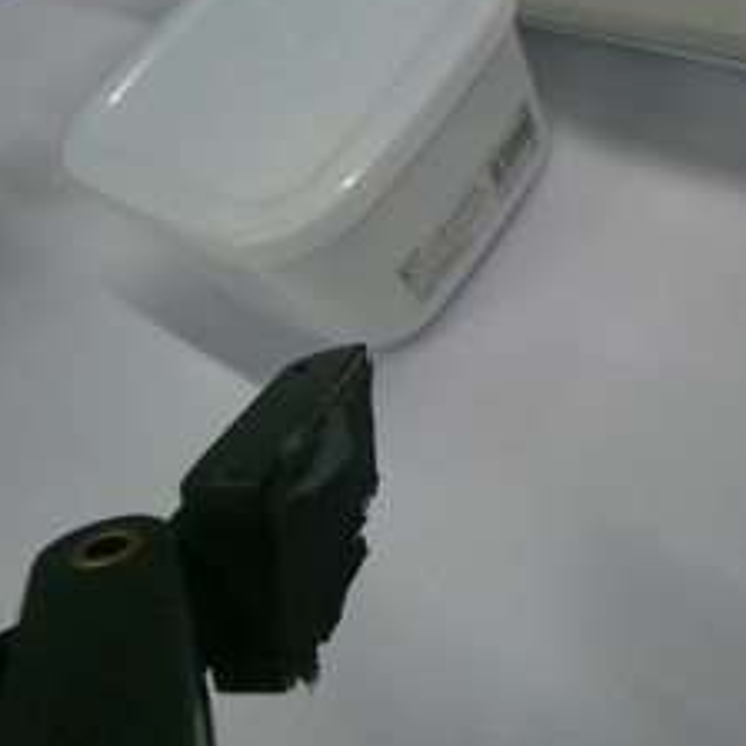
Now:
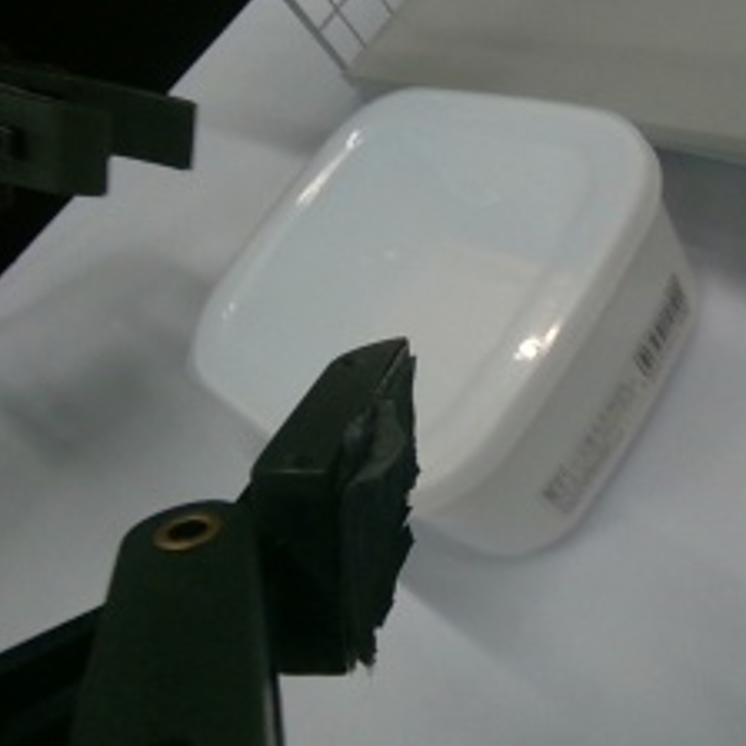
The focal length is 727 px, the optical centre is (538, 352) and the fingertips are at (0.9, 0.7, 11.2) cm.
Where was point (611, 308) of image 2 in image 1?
[466, 97]
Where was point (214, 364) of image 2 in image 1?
[88, 157]
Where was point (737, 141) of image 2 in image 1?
[588, 13]
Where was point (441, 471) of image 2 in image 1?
[289, 227]
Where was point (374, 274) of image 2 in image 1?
[250, 79]
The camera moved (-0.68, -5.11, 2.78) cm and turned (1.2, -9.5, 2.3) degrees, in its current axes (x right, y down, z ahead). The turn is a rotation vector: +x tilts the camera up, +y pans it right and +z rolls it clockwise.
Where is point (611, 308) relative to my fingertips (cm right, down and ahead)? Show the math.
Same point in image 1: (466, 97)
Lens distortion: small
Corrected for the turn = (466, 97) rotated by (-1.2, 9.5, -2.3) degrees = (577, 116)
Disparity in y = 116 − 308 = -192 px
Pixels from centre = 116 − 352 = -236 px
Depth = (focal length × move down − pixels from centre × move ahead) ÷ disparity = (727 × (-5.11) − (-236) × 2.78) ÷ (-192) = (-3714.97 − (-656.08)) ÷ (-192) = -3058.89 ÷ (-192) = 15.9 cm
Right of the camera = (x − centre x) × depth ÷ focal length = (611 − 538) × 15.9 ÷ 727 = 1.6 cm
Down from the camera = (y − centre y) × depth ÷ focal length = (308 − 352) × 15.9 ÷ 727 = -1.0 cm
From the fingertips = (right, down, depth) − fingertips = (1.6, -1.0, 15.9) − (0.9, 0.7, 11.2) = (0.7, -1.7, 4.7) cm
Is that point where the fingertips would close? no
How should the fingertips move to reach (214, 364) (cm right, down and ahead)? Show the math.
Same point in image 1: (88, 157)
Lens distortion: small
Corrected for the turn = (88, 157) rotated by (-1.2, 9.5, -2.3) degrees = (236, 203)
Disparity in y = 203 − 364 = -161 px
Pixels from centre = 203 − 352 = -149 px
Depth = (focal length × move down − pixels from centre × move ahead) ÷ disparity = (727 × (-5.11) − (-149) × 2.78) ÷ (-161) = (-3714.97 − (-414.22)) ÷ (-161) = -3300.75 ÷ (-161) = 20.5 cm
Right of the camera = (x − centre x) × depth ÷ focal length = (214 − 538) × 20.5 ÷ 727 = -9.1 cm
Down from the camera = (y − centre y) × depth ÷ focal length = (364 − 352) × 20.5 ÷ 727 = 0.3 cm
From the fingertips = (right, down, depth) − fingertips = (-9.1, 0.3, 20.5) − (0.9, 0.7, 11.2) = (-10.0, -0.4, 9.3) cm
Is that point where the fingertips would close? no
